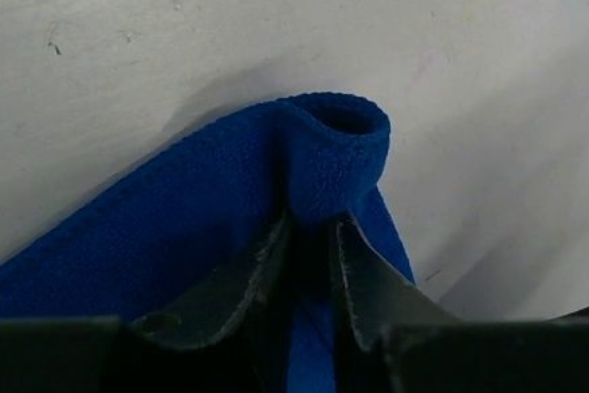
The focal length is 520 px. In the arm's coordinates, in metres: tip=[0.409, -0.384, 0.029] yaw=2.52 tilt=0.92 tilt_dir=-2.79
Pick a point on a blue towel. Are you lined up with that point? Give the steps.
Blue towel: at (305, 152)
Spot straight below the gripper: (314, 210)
Error right in the image ≈ -0.010 m
Error up in the image ≈ 0.019 m
Image right, in the arm's axes = (cos(yaw), sin(yaw)) = (cos(2.52), sin(2.52)) = (-0.813, 0.582)
Image up, in the arm's axes = (-sin(yaw), cos(yaw)) = (-0.582, -0.813)
Move = error right × image right + error up × image up = -0.010 × (-0.813, 0.582) + 0.019 × (-0.582, -0.813) = (-0.003, -0.021) m
New position = tip + move = (0.409, -0.384) + (-0.003, -0.021) = (0.406, -0.405) m
Distance to move = √((-0.003)² + (-0.021)²) = 0.021 m
Lined up (within 0.02 m)? 0.021 ≥ 0.02, so no
